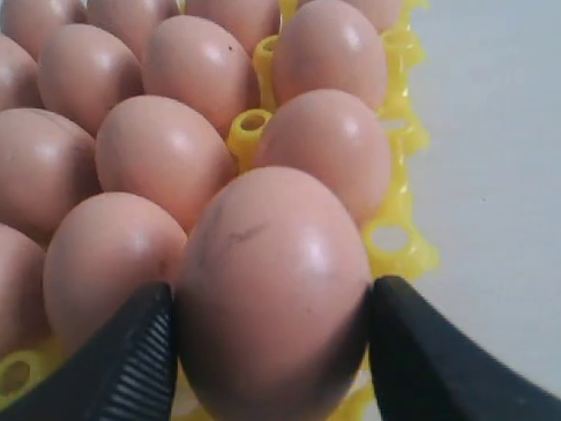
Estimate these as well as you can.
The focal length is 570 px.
the spot at pixel (476, 147) z distance from camera (centimeters): 23.9
which farther the spot at pixel (390, 173) vs the spot at pixel (483, 408): spot at pixel (390, 173)
the spot at pixel (390, 156) depth estimate (centimeters): 17.0
the spot at pixel (466, 239) z-depth (centimeters): 21.2
distance the spot at pixel (9, 414) to the spot at pixel (483, 408) (centimeters): 5.9
larger camera distance the spot at pixel (455, 59) or the spot at pixel (9, 414): spot at pixel (455, 59)
the spot at pixel (476, 147) distance from the spot at pixel (466, 239) (centimeters): 4.8
